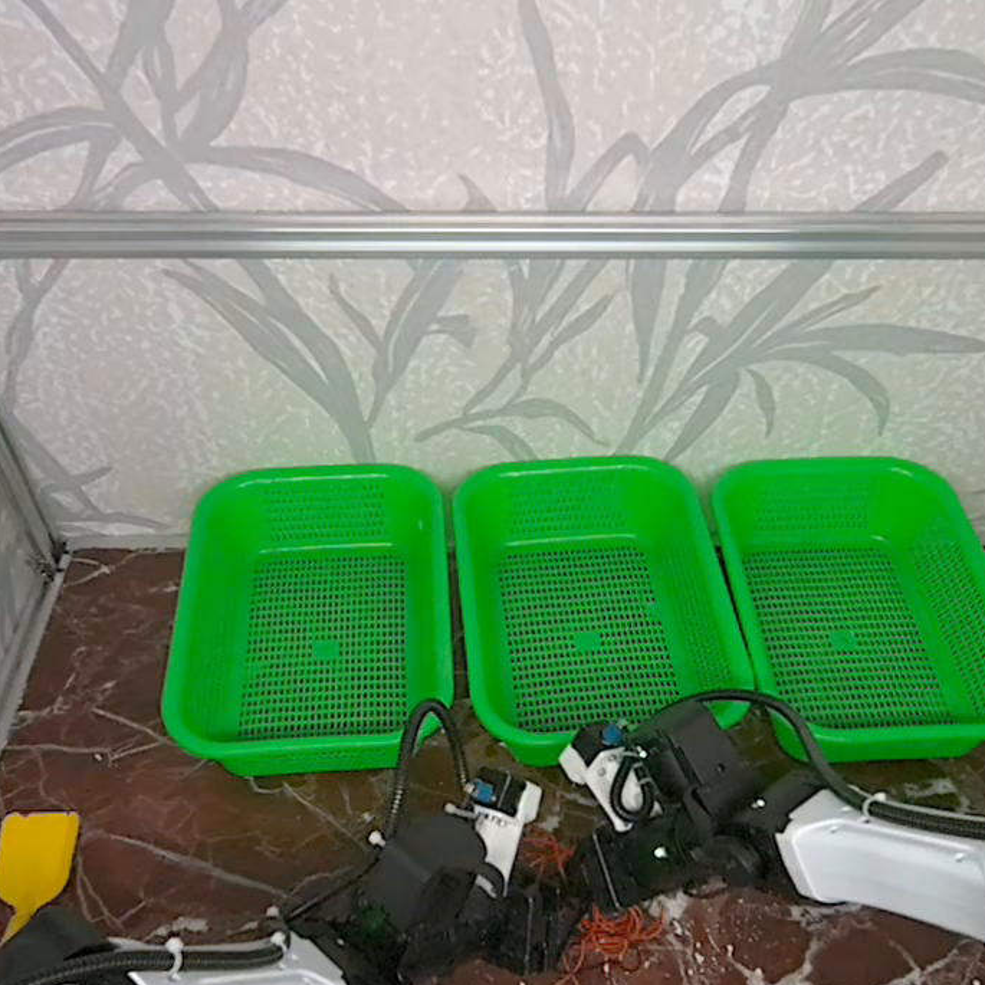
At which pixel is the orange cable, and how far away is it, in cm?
(652, 959), 92.0 cm
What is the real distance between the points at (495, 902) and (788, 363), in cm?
65.0
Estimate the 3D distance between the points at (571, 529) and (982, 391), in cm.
46.7
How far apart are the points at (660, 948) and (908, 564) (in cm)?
55.2
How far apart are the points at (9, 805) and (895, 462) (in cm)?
99.8
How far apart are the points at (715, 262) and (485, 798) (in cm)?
57.3
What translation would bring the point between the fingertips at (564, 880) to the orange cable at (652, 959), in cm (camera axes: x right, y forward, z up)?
7.7, 0.6, -7.0
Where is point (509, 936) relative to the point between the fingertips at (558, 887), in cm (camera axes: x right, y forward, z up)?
-4.2, -9.5, -1.4
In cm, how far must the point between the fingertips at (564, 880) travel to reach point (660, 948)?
10.6
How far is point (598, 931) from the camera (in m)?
0.90
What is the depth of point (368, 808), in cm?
102.2
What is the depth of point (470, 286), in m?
1.03
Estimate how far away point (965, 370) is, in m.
1.12
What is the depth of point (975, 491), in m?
1.24
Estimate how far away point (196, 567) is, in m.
1.09
